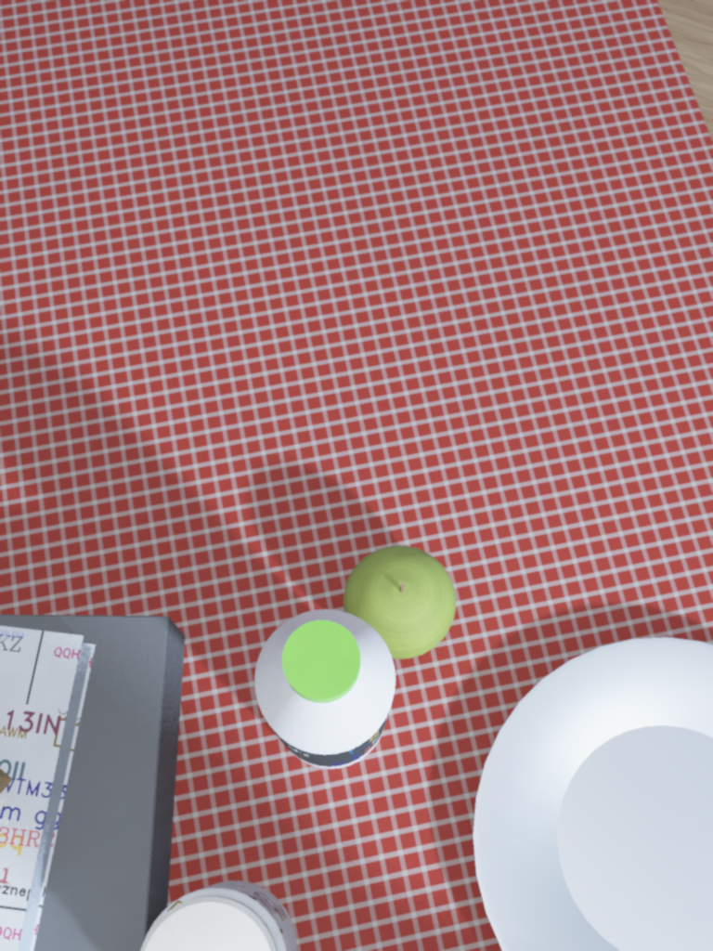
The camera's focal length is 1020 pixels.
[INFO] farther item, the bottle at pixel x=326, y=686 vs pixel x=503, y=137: pixel x=503, y=137
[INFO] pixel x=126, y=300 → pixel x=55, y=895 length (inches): 13
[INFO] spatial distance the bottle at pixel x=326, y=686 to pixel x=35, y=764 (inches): 6
